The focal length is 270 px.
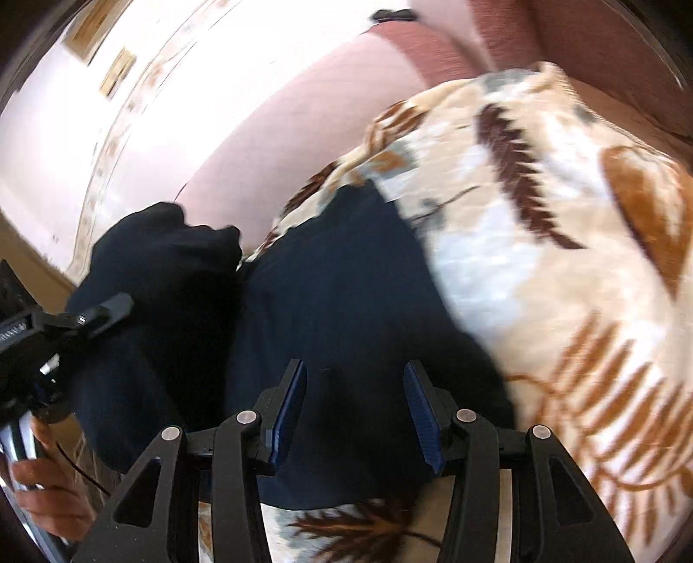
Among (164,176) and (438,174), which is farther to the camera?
(164,176)

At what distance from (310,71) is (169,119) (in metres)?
0.448

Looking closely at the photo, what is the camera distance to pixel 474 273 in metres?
0.157

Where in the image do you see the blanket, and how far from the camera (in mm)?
(562, 269), 118 mm

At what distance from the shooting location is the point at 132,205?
62.2 centimetres

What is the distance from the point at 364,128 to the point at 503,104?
0.194m

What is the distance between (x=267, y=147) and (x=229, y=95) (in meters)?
0.304

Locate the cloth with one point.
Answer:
(346,303)

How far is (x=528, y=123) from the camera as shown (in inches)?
6.39

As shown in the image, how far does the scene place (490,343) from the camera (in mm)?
129

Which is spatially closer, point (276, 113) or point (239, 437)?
point (239, 437)

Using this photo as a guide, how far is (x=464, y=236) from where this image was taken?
0.177 meters

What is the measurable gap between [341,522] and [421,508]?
0.054 metres

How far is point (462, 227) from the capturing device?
18.2 cm

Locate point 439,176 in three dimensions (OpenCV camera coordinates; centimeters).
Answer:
(8.6, -11.5, 23.1)

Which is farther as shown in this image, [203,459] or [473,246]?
[473,246]

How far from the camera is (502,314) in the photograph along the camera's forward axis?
5.19 inches

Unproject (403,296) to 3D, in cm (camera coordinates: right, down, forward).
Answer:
(2.9, 0.1, 14.6)

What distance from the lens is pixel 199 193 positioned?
423 millimetres
